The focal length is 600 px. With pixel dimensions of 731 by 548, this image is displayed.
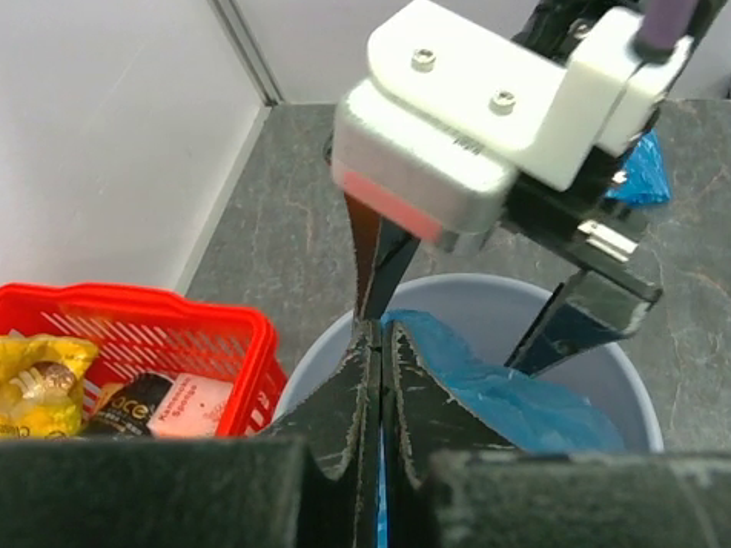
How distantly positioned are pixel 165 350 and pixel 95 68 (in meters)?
0.365

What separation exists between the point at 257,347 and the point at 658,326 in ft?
1.427

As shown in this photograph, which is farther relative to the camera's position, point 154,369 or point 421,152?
point 154,369

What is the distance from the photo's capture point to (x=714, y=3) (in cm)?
19.2

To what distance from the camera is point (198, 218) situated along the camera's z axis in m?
0.930

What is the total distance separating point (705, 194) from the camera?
0.711 metres

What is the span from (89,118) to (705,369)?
0.748m

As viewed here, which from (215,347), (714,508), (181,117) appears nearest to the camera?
(714,508)

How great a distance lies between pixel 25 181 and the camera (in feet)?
2.155

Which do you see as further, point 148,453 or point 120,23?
point 120,23

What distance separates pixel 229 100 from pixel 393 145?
90.2cm

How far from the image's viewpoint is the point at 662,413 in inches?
23.49

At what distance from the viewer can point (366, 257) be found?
0.781 ft

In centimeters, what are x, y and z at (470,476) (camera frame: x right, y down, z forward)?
(0.6, 1.1, 3.3)

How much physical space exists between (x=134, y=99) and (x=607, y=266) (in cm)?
75.4

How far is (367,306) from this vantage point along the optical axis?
0.851 ft

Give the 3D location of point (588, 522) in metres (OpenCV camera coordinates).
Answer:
(0.012, 0.013, 0.031)

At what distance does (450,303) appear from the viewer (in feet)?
1.472

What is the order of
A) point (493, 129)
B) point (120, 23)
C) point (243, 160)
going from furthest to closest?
point (243, 160), point (120, 23), point (493, 129)

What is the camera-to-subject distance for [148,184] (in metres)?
0.826

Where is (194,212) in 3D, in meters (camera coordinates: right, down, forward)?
(-0.259, -0.094, 0.921)

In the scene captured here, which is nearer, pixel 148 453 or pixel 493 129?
pixel 148 453

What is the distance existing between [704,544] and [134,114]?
0.854 metres
